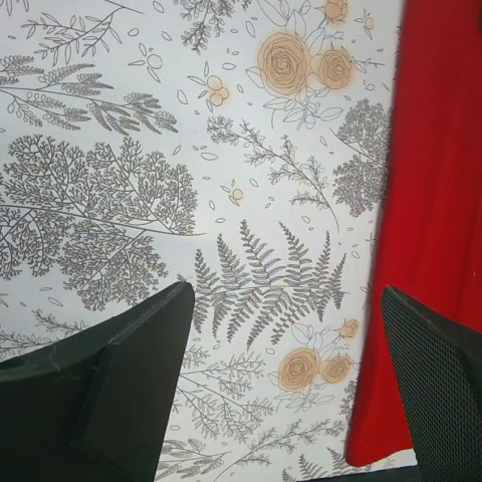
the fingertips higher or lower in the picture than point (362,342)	Higher
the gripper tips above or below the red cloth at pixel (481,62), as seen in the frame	Below
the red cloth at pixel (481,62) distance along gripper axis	25.6 centimetres
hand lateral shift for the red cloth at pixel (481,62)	Right by 16.8 centimetres
